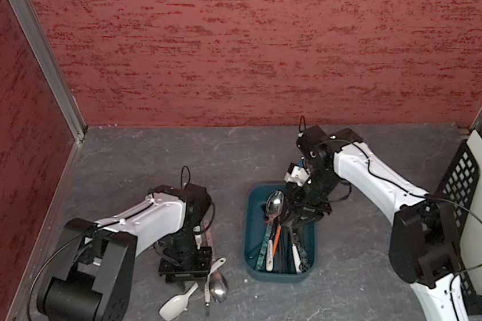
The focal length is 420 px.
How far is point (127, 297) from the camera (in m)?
0.54
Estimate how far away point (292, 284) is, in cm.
92.8
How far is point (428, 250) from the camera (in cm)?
63.8
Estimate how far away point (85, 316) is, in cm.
49.3
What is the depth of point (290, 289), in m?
0.93
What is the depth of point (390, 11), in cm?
97.5
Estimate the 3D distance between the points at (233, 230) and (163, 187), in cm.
31.8
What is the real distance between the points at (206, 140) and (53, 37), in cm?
46.5
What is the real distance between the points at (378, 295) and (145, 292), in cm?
51.2
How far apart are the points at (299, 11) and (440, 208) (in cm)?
58.0
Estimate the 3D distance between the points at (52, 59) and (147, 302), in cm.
65.2
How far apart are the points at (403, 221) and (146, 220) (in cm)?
37.1
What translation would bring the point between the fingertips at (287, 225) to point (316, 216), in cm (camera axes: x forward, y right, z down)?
-5.7, 5.9, -2.8
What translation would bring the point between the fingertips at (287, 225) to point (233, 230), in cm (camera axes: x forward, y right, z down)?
5.4, -12.9, 2.0
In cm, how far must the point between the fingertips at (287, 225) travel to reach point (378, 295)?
24.9
